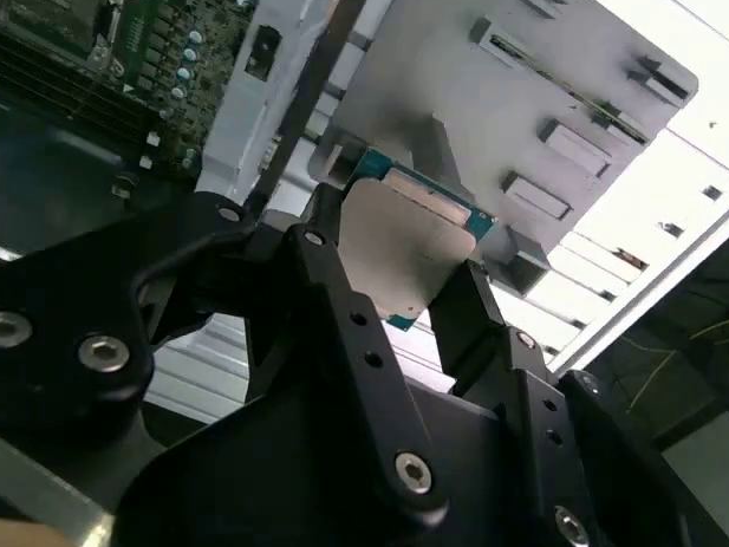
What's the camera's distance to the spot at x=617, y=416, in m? 0.105
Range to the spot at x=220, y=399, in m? 0.537
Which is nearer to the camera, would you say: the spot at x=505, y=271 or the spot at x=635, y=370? spot at x=505, y=271
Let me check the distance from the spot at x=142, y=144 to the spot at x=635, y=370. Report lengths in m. 1.663
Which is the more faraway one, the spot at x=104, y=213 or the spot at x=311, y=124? spot at x=311, y=124
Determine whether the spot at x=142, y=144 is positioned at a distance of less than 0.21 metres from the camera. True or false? False.
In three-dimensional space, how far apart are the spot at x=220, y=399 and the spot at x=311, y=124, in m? 0.338
